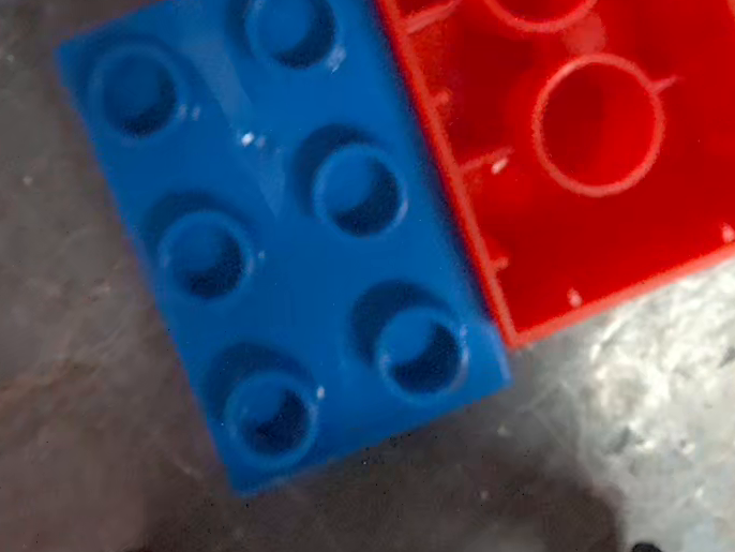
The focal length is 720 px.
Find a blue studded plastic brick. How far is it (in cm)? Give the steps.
Location: (241, 98)
Edge pixels: (147, 271), (426, 155)
Size in pixels = √((426 − 147)² + (271 − 155)²) = 302 px
Physical size ≈ 2.9 cm
Depth = focal length × physical size ÷ size in pixels = 720 × 2.9 ÷ 302 = 6.9 cm
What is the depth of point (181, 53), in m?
0.07
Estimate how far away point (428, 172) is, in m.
0.07
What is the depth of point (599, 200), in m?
0.08
